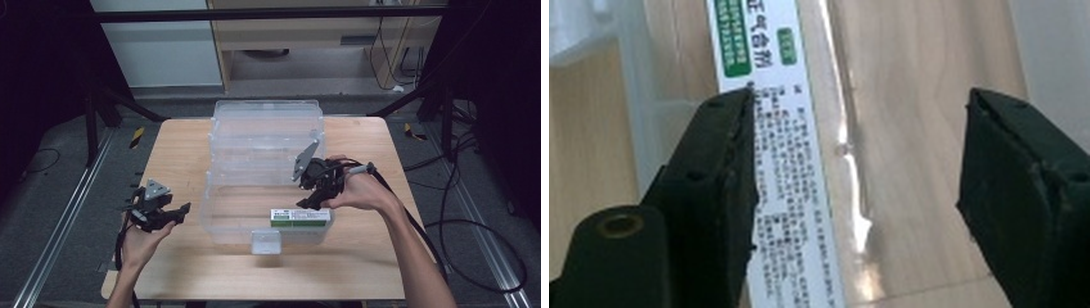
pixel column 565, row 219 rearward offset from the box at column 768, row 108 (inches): 3.2
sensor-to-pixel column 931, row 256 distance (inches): 10.4
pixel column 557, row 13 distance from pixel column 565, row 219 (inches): 3.9
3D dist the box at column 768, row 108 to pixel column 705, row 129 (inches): 2.9
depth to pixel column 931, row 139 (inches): 10.5
